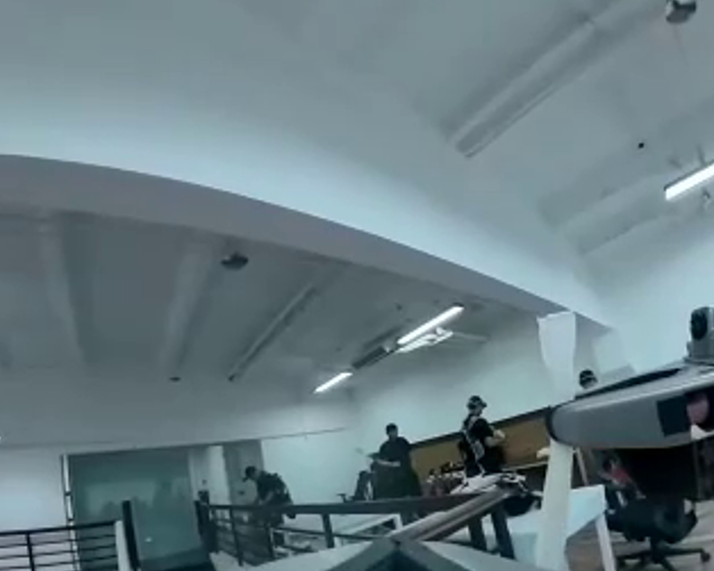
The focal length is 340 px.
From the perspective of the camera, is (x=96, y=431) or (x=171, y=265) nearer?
(x=171, y=265)

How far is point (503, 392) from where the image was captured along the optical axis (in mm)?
5364

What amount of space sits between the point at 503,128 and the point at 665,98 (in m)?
1.847

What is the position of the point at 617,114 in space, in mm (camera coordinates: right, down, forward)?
(2434, -1820, 2819)

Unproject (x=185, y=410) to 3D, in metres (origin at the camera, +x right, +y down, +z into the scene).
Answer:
(-3.424, 2.293, 6.137)

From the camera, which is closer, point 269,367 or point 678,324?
point 678,324

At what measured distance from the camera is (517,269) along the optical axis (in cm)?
257.0

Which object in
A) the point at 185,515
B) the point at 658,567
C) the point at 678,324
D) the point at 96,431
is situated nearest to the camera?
the point at 658,567

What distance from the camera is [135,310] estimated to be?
14.503 ft

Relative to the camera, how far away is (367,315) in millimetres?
5621

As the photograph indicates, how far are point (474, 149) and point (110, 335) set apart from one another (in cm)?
542.2

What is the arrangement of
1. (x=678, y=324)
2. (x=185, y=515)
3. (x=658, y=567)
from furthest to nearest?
(x=185, y=515) > (x=678, y=324) > (x=658, y=567)

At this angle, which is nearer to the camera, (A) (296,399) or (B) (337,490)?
(B) (337,490)

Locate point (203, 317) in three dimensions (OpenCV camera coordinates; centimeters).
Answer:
(-228.3, 40.4, 498.6)

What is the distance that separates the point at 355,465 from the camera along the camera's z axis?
6395 millimetres

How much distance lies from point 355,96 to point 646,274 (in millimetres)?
4391

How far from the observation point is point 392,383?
681.8 cm

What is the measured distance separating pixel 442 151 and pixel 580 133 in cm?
161.1

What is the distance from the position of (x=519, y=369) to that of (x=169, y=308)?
5516 mm

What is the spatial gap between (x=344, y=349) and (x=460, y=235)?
15.706 feet

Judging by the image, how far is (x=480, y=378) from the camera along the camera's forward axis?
569.9 centimetres

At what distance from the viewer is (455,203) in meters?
2.433

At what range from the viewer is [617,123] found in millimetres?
2917
